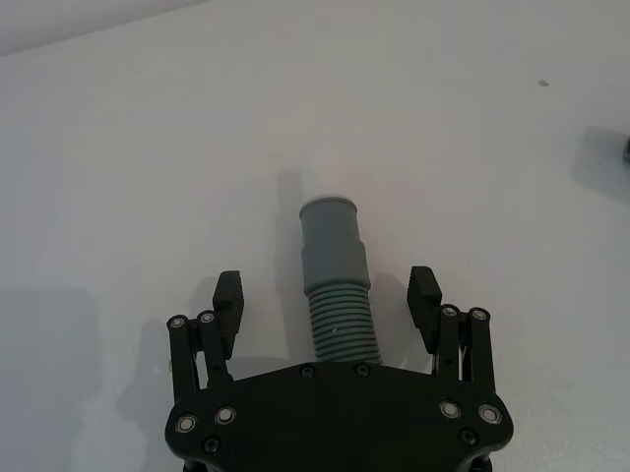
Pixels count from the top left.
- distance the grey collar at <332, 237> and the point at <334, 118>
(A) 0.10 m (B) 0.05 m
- A
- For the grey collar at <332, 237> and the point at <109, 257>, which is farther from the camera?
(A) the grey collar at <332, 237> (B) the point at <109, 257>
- B
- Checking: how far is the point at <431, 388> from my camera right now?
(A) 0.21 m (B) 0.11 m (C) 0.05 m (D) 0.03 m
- B
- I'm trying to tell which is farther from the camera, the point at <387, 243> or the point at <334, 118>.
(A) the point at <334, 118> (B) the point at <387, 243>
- A
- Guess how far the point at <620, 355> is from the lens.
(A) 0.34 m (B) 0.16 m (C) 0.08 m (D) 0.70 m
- B
